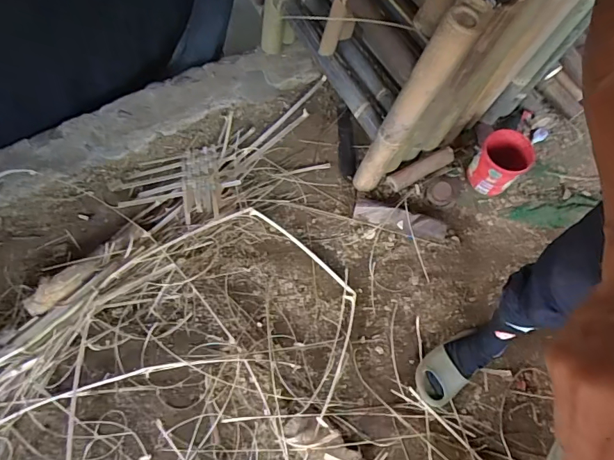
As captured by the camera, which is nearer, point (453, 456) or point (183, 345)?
point (453, 456)

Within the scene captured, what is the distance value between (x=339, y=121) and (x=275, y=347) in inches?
29.55

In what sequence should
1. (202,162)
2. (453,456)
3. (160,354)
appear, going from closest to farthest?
(453,456) → (160,354) → (202,162)

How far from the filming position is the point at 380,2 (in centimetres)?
97.9

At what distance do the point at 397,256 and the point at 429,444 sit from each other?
49.1 cm

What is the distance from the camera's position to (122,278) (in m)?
1.180

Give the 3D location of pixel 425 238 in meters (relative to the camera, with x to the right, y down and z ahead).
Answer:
(0.347, 0.025, 1.236)

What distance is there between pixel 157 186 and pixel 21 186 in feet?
1.323

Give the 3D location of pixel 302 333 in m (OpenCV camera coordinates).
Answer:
(-0.011, 0.287, 1.179)

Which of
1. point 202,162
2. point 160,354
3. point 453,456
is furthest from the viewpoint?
point 202,162

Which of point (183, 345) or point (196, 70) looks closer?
point (183, 345)

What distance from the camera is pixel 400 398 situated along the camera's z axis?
3.614 feet

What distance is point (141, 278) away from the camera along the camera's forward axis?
1.194 metres

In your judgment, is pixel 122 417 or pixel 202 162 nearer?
pixel 122 417

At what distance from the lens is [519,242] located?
125.0cm

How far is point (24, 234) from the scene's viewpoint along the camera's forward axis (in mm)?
1290

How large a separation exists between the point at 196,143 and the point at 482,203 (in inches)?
36.37

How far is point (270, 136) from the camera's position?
139.6 centimetres

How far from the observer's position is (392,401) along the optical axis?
1.105m

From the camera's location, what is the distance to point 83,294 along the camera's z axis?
1.159 m

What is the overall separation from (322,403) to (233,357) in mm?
260

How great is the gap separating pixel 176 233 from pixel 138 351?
0.341 meters

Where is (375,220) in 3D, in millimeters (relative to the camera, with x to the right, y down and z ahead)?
(202, -28, 1245)
